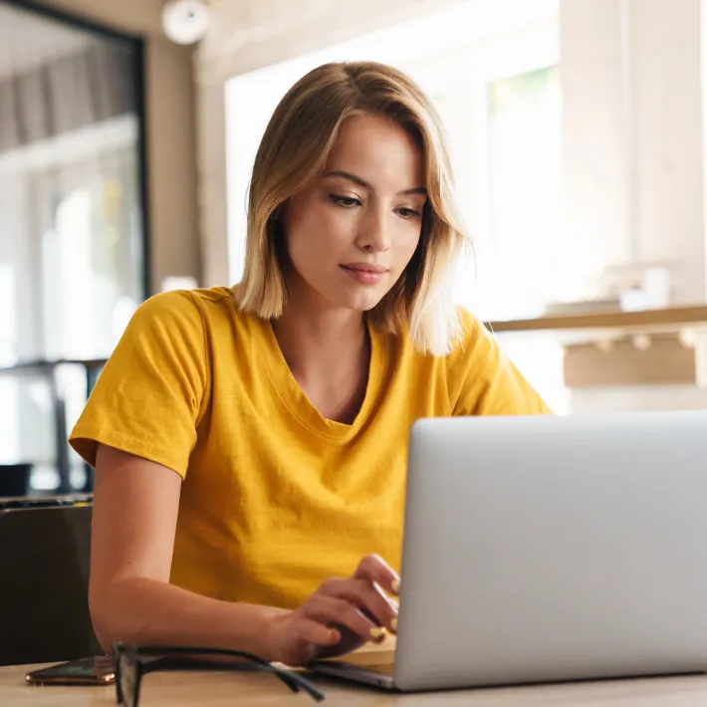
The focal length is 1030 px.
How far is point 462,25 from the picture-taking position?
396 cm

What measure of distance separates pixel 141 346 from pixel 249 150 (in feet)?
12.8

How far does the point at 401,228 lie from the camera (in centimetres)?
128

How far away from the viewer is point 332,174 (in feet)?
4.09

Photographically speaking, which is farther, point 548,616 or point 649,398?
point 649,398

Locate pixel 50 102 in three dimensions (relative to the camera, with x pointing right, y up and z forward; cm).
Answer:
(-141, 117, 477)

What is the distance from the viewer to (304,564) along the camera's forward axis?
48.5 inches

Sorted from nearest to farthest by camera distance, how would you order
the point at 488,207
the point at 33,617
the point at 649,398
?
the point at 33,617, the point at 649,398, the point at 488,207

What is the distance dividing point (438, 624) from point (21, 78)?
4.48 metres

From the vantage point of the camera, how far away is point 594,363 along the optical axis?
3266mm

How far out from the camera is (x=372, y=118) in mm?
1270

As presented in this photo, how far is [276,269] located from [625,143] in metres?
2.18

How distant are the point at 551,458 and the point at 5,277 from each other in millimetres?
4252

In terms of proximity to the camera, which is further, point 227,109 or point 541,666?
point 227,109

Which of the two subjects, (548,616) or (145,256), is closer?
(548,616)

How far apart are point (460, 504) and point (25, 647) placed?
68cm

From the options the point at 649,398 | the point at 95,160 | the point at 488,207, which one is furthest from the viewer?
the point at 95,160

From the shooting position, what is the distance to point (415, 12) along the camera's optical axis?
401 centimetres

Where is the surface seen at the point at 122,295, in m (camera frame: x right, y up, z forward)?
(-1.13, 0.28, 5.02)

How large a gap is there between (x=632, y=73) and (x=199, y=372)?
241 centimetres

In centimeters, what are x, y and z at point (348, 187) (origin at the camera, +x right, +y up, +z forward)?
(-1, 20, 124)

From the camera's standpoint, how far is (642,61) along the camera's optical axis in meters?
3.17

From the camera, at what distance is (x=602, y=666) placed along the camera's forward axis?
2.53 ft
